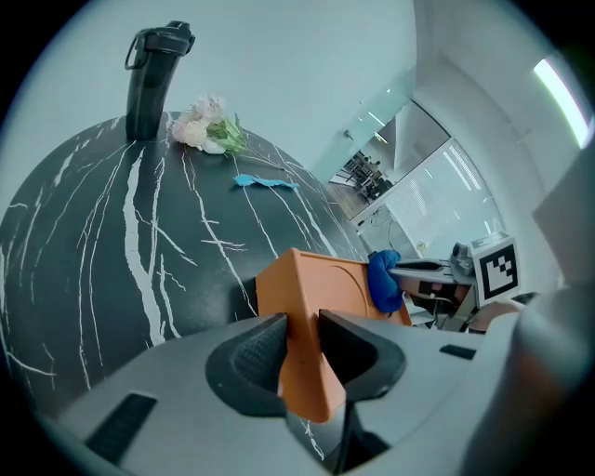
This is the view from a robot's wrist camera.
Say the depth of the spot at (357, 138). 175.0 centimetres.
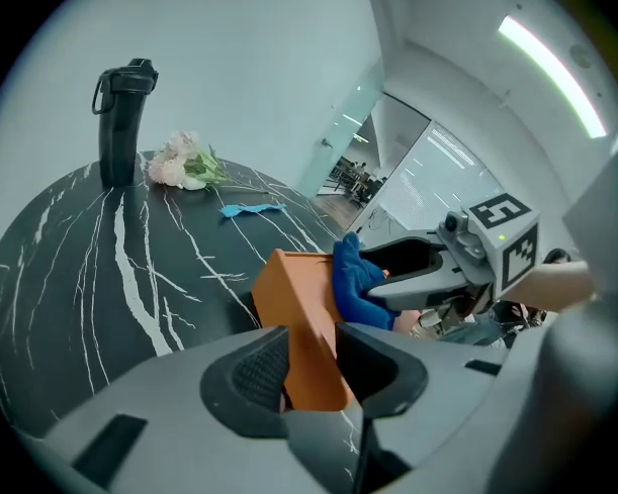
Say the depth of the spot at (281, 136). 122.2 centimetres.
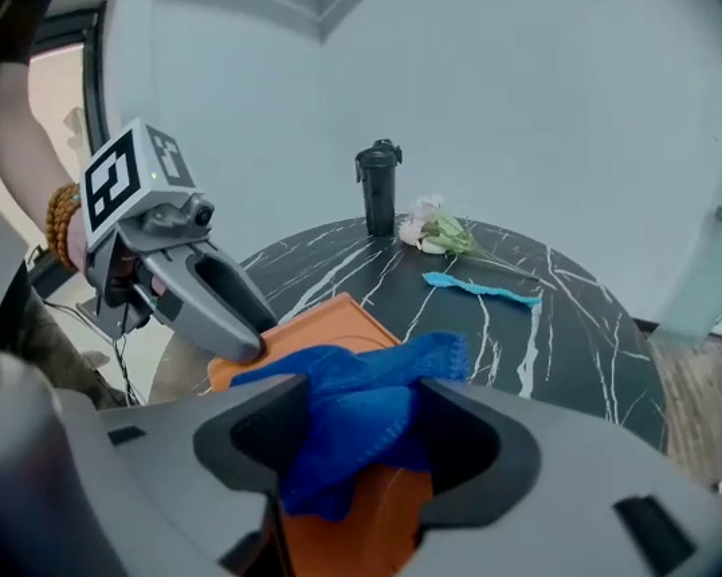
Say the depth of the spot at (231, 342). 12.1 centimetres.
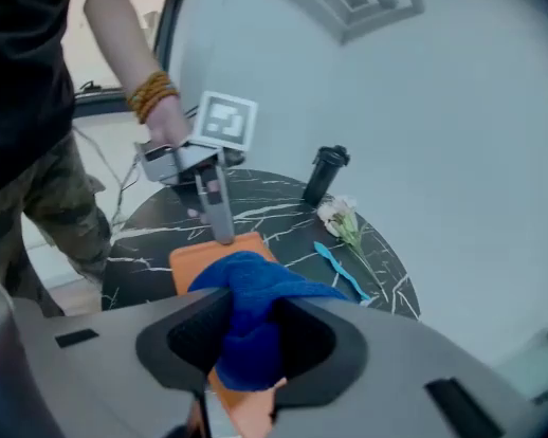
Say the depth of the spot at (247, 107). 15.6 centimetres.
